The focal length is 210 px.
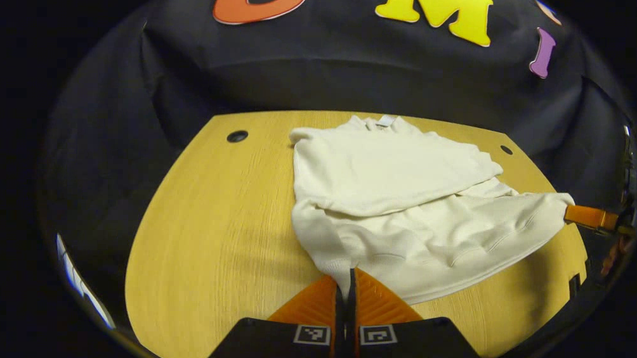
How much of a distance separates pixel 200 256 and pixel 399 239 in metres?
0.266

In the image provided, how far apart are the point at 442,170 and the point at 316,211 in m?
0.259

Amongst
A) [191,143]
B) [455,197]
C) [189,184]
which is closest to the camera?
[455,197]

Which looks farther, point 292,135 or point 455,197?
point 292,135

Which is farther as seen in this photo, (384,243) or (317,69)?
(317,69)

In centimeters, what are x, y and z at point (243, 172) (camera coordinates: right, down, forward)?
(-13.8, -1.6, 35.8)

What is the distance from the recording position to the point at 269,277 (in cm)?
21.4

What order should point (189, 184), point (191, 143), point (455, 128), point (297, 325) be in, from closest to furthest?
point (297, 325) < point (189, 184) < point (191, 143) < point (455, 128)

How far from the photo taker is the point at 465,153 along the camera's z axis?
38.3cm

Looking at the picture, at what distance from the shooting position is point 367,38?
1.229 ft

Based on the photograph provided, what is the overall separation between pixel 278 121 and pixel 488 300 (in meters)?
0.603

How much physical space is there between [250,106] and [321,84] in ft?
0.729

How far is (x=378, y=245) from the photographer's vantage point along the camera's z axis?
0.678 ft

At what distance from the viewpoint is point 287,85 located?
49.5cm

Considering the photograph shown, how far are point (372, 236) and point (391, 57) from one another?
48.4 centimetres

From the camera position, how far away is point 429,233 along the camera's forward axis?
23.4 cm

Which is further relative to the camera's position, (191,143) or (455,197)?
(191,143)

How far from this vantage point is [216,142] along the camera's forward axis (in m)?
0.439

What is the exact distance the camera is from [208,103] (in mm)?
534

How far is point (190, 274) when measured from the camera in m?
0.205

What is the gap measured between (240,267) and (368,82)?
541 millimetres

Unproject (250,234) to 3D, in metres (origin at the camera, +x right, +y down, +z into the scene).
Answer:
(-0.095, 0.085, 0.260)

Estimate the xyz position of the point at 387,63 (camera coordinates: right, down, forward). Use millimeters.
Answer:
(163, -343, 423)
